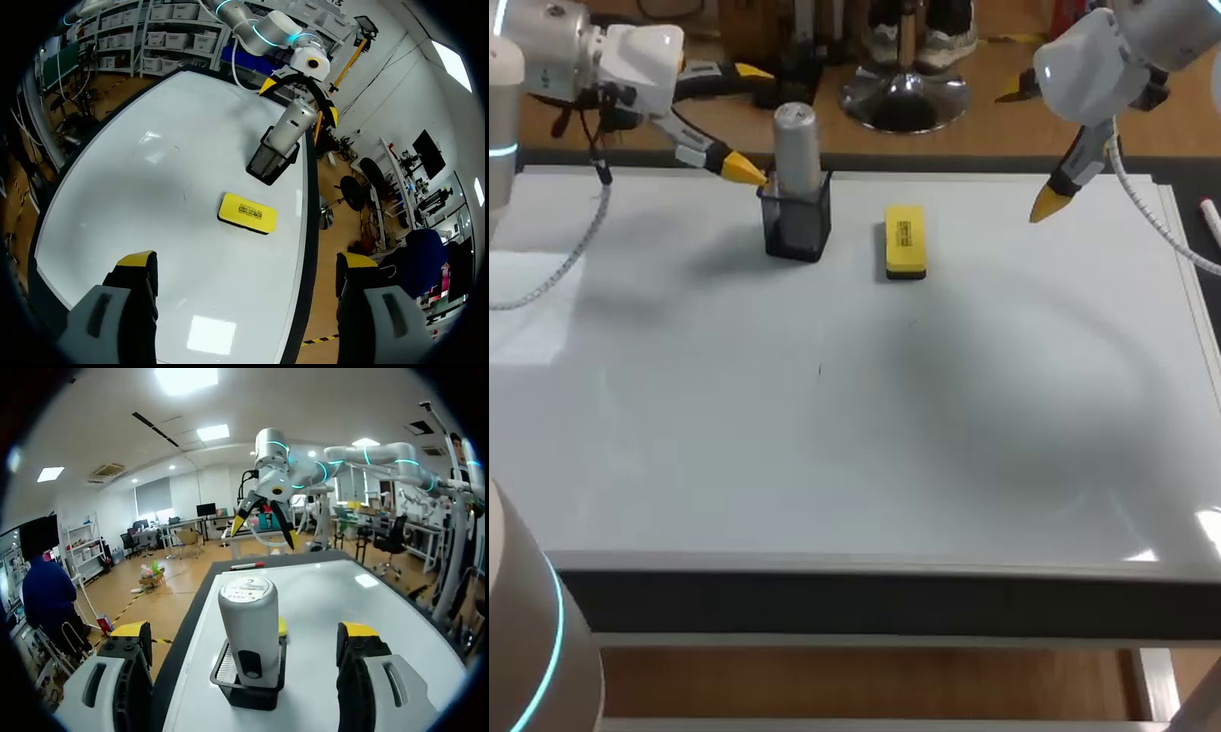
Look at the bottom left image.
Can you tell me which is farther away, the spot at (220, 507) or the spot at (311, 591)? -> the spot at (220, 507)
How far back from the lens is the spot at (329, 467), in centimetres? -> roughly 54.9 cm
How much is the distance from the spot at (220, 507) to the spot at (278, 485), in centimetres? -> roughly 483.7 cm
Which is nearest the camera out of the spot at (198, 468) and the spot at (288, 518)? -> the spot at (288, 518)
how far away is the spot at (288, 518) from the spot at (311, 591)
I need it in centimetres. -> roughly 22.8 cm
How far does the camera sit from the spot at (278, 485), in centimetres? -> roughly 32.4 cm
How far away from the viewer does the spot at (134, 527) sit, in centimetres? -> roughly 445.6 cm
